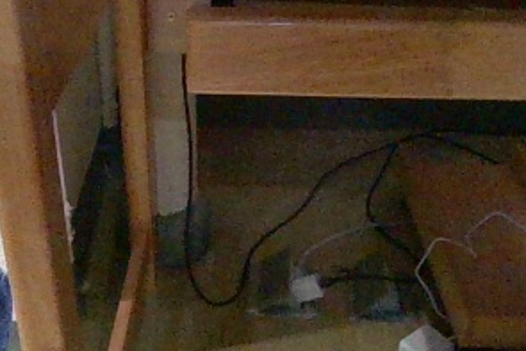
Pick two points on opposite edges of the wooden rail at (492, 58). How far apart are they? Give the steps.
Real size: about 4.8 cm
Edges: (492, 99), (494, 12)
Size in the image = sqrt((494 - 492)^2 + (99 - 12)^2) = 87 px
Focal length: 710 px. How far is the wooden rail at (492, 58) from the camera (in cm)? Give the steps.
Depth = focal length * real size / size in the image = 710 * 4.8 / 87 = 39.2 cm
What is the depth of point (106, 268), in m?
1.186
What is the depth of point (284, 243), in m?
1.259
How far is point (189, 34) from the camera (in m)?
0.393
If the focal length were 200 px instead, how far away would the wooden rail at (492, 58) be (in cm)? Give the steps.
Depth = focal length * real size / size in the image = 200 * 4.8 / 87 = 11.0 cm
